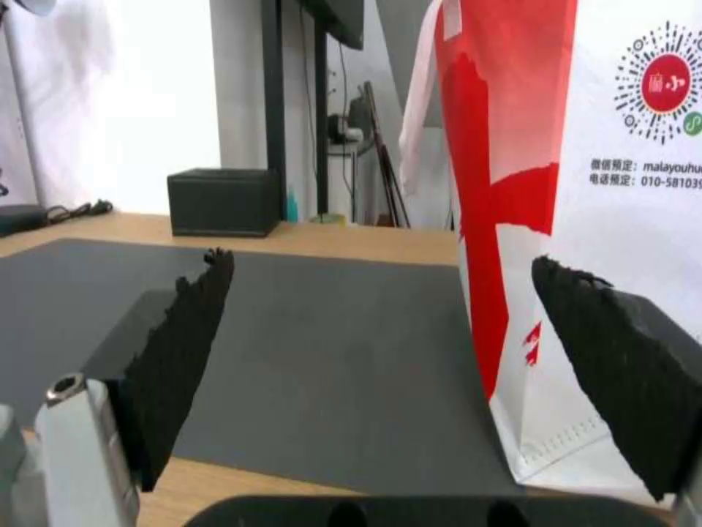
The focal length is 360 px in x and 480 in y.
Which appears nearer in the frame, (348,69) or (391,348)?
(391,348)

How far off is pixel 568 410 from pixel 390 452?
5.18 inches

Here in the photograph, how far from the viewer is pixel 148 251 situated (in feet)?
2.178

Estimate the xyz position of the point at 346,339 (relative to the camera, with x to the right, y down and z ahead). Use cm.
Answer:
(-0.8, 7.0, 42.7)

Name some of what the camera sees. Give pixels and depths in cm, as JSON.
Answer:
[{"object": "bag", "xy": [629, 219], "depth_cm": 20.1}]

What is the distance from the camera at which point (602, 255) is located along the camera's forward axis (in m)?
0.207

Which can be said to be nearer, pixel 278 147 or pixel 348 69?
pixel 278 147

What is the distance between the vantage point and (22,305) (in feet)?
1.555

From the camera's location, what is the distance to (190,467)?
271 millimetres

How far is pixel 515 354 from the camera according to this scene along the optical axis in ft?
0.792

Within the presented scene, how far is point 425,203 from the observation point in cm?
305.8

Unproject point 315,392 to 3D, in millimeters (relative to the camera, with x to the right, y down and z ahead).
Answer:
(-36, 96, 345)

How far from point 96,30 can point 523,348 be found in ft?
3.479

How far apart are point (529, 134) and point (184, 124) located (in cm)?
85.7

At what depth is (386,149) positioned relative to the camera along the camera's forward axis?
2.883 meters

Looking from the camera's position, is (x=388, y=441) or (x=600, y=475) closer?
(x=600, y=475)

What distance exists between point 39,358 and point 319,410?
315 millimetres

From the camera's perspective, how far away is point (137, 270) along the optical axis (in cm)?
58.1
